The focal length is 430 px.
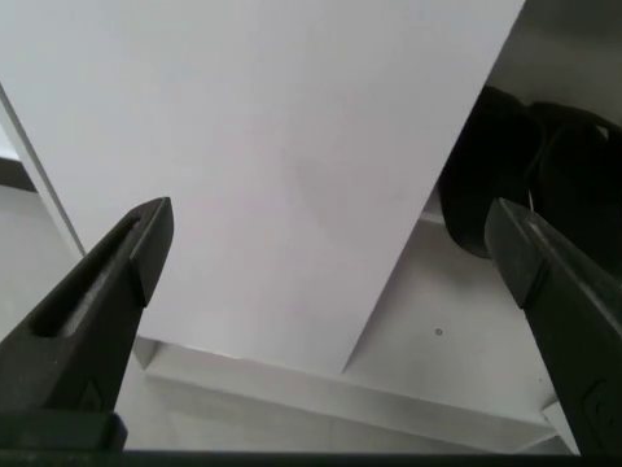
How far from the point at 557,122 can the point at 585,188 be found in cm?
6.1

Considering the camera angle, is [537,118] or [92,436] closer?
[92,436]

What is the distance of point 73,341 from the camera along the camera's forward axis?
7.3cm

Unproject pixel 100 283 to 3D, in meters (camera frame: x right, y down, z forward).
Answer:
(-0.045, 0.011, 0.090)

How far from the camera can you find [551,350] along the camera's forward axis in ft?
0.314

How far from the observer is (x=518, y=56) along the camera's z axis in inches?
16.74

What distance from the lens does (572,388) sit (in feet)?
0.289

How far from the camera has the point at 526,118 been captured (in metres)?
0.357

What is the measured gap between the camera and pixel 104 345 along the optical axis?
0.276 ft

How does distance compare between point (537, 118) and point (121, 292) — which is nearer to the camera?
point (121, 292)

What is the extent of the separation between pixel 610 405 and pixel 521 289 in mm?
35

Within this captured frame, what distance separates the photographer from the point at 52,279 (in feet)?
2.129

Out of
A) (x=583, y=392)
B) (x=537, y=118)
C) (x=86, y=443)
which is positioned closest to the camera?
(x=86, y=443)

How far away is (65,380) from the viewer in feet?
0.224

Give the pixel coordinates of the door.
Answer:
[254, 155]

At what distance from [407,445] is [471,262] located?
0.250 m

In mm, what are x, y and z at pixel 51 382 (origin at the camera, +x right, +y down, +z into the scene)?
(-41, 23, 66)
